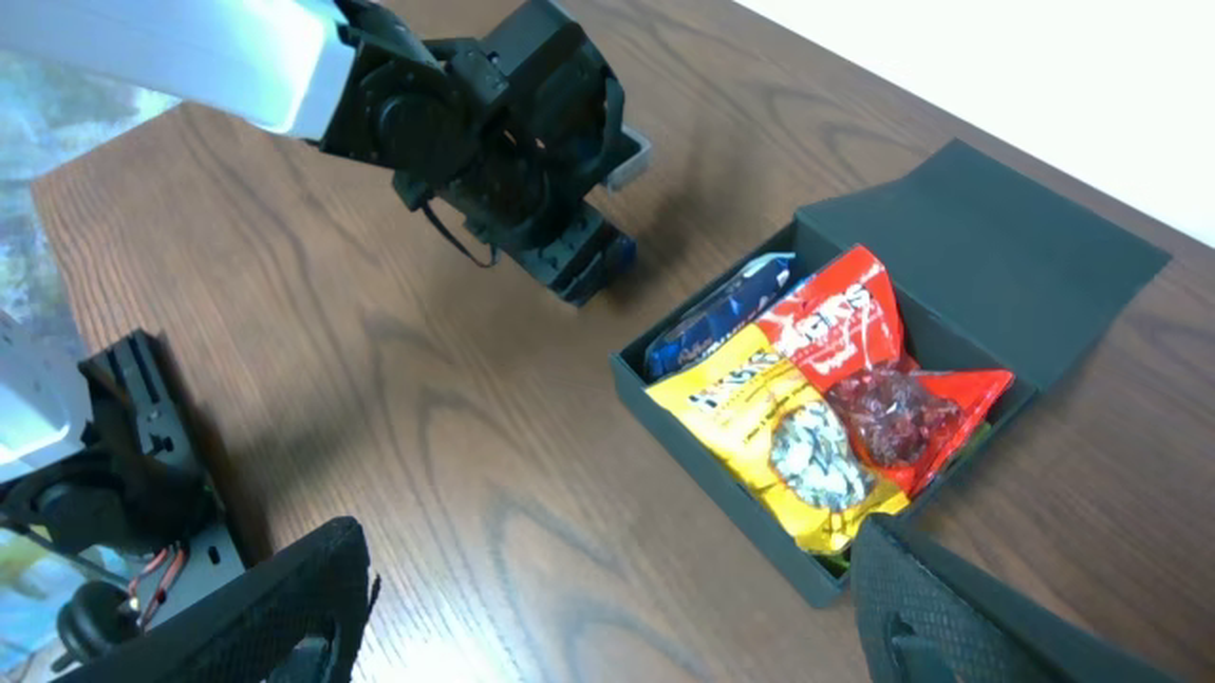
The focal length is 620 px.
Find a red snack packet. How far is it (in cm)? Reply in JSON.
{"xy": [914, 410], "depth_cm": 39.3}
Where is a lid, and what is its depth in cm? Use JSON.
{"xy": [1018, 264], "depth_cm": 51.0}
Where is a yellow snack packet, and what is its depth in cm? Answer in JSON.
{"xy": [745, 401], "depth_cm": 39.1}
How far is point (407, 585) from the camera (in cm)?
43.7
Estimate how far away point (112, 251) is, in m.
0.654
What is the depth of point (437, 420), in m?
0.503
